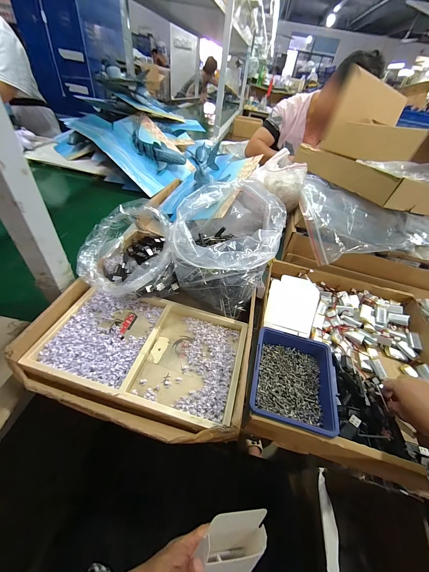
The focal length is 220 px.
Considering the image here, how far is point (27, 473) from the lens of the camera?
1.455ft

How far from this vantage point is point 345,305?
0.511 meters

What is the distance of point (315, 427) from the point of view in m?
0.301

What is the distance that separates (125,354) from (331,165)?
2.178 feet

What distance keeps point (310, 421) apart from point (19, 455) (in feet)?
1.810

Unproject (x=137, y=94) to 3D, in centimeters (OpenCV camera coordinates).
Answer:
(-32.7, -80.8, 93.5)

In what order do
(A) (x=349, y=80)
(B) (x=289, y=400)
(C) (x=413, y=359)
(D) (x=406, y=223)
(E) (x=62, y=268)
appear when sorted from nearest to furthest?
(B) (x=289, y=400)
(E) (x=62, y=268)
(C) (x=413, y=359)
(D) (x=406, y=223)
(A) (x=349, y=80)

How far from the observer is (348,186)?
547mm

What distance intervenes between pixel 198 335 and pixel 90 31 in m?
2.774

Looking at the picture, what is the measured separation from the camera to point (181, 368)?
1.242ft

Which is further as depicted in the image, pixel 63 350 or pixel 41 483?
pixel 41 483

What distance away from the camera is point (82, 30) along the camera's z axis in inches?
69.06

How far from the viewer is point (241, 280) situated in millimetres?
437

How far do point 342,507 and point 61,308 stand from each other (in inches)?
40.93

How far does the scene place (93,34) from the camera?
6.081 ft

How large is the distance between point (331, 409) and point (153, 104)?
131.8cm

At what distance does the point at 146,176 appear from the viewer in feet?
2.864

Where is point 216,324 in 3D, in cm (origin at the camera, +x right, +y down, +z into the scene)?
(0.3, 7.8, 45.0)

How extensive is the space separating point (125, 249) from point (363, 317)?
1.862ft

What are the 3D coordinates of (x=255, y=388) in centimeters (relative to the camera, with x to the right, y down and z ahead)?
(6.0, 15.0, 32.6)

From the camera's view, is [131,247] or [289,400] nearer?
[289,400]

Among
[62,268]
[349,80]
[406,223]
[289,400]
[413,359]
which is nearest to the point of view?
[289,400]

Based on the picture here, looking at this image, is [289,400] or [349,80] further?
[349,80]
